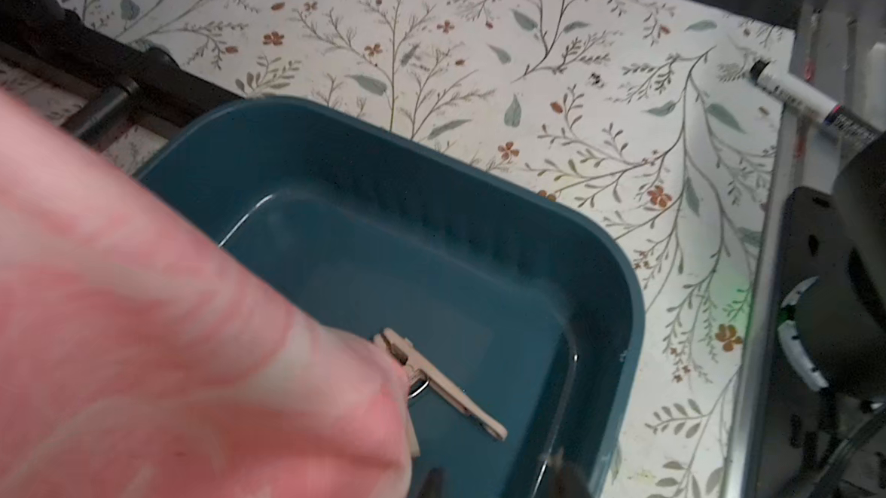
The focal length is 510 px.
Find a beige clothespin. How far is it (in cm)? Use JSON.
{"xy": [421, 369], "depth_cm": 25.1}
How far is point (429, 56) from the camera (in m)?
0.396
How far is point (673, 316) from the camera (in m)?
0.288
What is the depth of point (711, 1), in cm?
48.6
